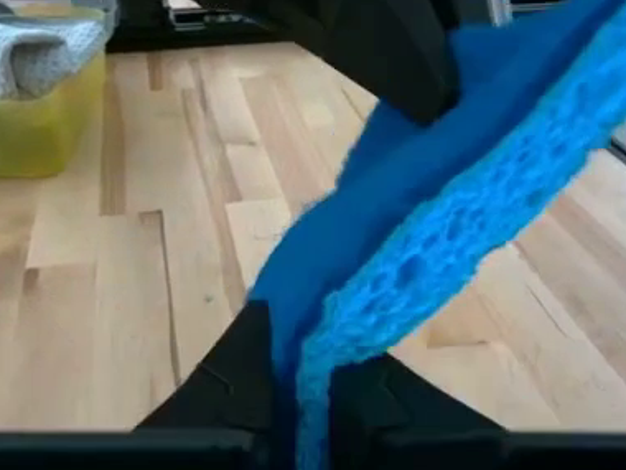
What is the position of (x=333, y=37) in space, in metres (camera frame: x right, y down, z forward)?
(0.004, -0.046, 0.126)

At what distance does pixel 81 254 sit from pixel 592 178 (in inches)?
14.82

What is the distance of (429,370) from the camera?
285 millimetres

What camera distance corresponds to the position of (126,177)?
1.262 ft

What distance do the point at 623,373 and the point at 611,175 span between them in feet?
0.65

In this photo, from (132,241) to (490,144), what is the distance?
28.5cm

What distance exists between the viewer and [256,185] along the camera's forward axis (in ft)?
1.28

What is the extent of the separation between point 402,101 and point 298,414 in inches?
2.72

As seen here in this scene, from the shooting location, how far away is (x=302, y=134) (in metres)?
0.45

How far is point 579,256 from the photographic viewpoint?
0.36 meters

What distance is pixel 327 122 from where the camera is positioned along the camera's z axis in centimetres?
47.0

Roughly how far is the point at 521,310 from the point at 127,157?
0.963 ft

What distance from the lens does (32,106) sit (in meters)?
0.34

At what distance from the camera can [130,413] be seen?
0.24 m

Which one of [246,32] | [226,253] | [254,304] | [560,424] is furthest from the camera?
[246,32]

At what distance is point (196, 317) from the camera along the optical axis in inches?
11.54

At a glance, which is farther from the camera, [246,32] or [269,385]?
[246,32]

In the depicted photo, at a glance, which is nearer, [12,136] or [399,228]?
[399,228]

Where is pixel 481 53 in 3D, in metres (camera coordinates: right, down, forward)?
(0.031, -0.034, 0.104)

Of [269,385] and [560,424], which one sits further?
[560,424]

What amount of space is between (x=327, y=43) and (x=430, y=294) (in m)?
0.07

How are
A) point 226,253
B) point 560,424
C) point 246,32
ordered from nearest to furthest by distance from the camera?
point 560,424 < point 226,253 < point 246,32

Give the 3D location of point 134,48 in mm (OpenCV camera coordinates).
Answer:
(-194, -203, 554)
